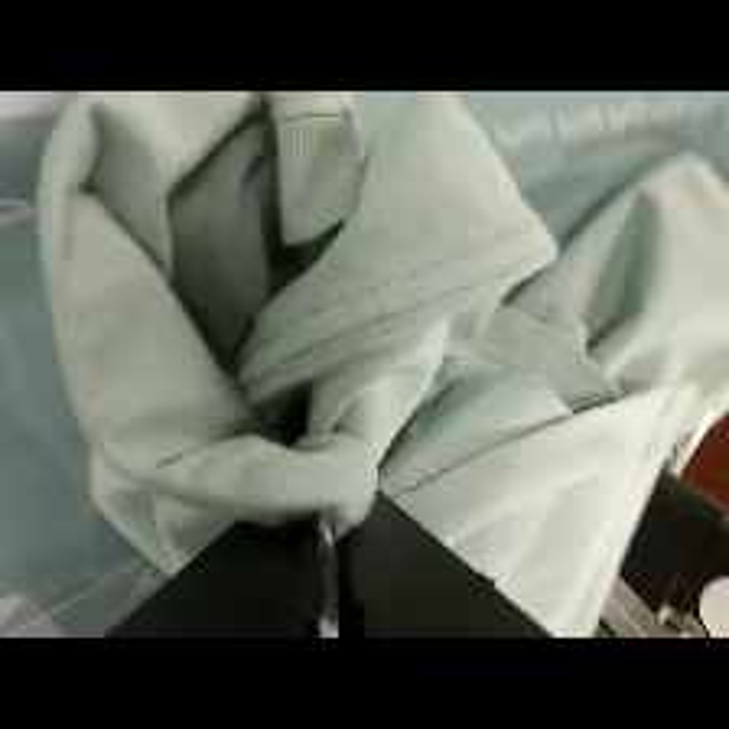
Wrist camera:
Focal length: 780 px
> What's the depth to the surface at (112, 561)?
8.8 inches
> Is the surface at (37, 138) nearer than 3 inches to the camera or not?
no
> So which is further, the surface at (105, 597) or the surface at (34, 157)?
the surface at (105, 597)
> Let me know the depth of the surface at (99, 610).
9.1 inches
